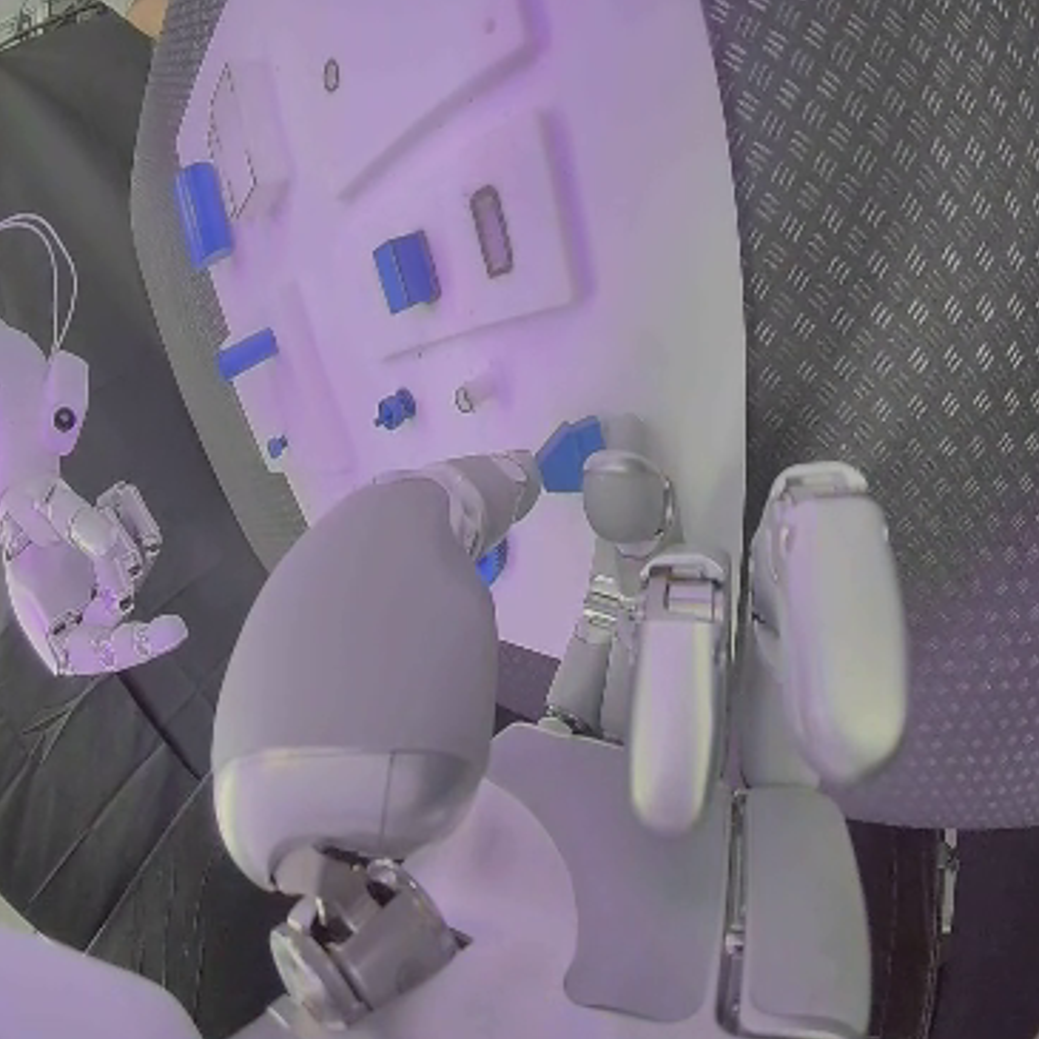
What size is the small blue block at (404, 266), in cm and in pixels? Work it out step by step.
Physical size ≈ 2.0 cm
Edges: (397, 241), (415, 304)
Size in the image = √((415 - 397)² + (304 - 241)²) = 66 px
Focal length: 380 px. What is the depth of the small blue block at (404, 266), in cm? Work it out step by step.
Depth = focal length × physical size / size in the image = 380 × 2.0 / 66 = 11.5 cm
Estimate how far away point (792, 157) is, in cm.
7.3
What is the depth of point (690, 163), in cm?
8.4
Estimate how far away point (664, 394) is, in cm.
11.8
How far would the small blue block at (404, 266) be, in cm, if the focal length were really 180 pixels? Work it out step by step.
Depth = focal length × physical size / size in the image = 180 × 2.0 / 66 = 5.5 cm
